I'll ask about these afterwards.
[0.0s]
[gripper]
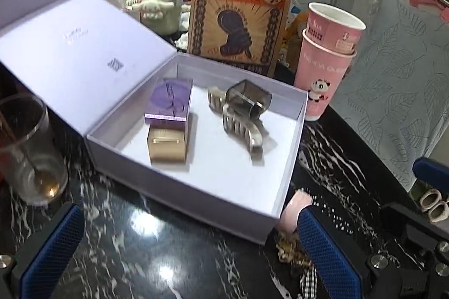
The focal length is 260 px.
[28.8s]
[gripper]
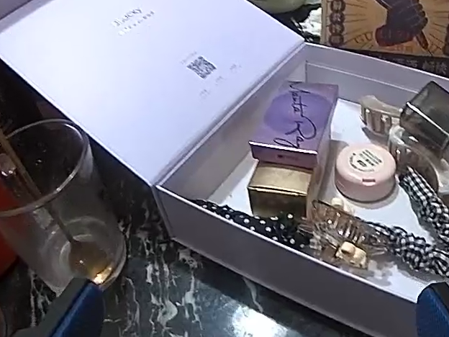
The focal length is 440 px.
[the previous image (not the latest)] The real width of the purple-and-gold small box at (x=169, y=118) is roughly 5.1 centimeters.
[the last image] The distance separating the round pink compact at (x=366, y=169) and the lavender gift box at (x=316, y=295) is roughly 11.3 centimeters.
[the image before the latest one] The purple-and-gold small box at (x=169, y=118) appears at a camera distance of 30.7 centimeters.
